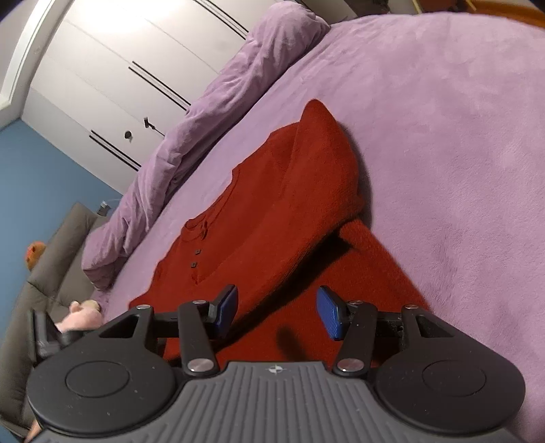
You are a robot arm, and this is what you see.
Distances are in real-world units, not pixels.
Going straight from point (71,171) to point (368,72) covers 2.81 metres.
Relative to the camera, point (398,45) is deeper than point (292,336) by 0.12 metres.
The estimated depth of point (431,161) from the camera is 0.15 metres.
The distance from point (398,45) to point (99,251) is 1.35 metres.
